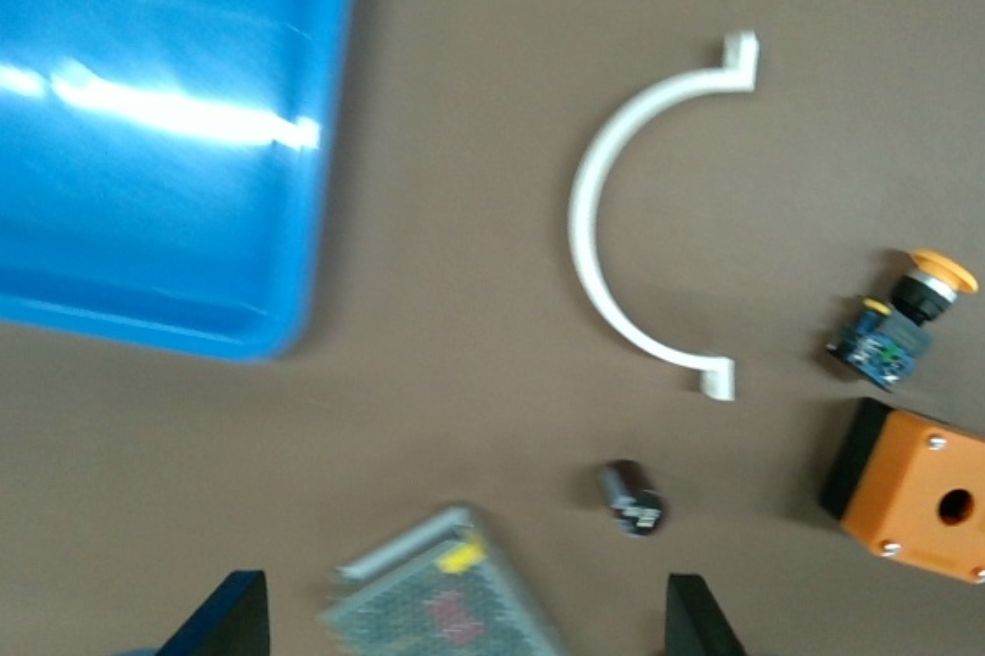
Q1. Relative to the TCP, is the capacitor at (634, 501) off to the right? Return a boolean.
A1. true

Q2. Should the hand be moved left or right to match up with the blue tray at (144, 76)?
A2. left

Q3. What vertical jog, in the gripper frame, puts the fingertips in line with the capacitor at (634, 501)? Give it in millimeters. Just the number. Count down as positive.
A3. 37

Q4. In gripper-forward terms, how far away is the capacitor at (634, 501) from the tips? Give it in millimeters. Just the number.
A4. 208

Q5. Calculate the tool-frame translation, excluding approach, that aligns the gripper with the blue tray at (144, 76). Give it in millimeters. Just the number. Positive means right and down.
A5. (-186, -194)

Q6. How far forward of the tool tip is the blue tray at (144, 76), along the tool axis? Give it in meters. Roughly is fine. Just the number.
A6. 0.21

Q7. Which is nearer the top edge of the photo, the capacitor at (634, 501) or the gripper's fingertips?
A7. the capacitor at (634, 501)

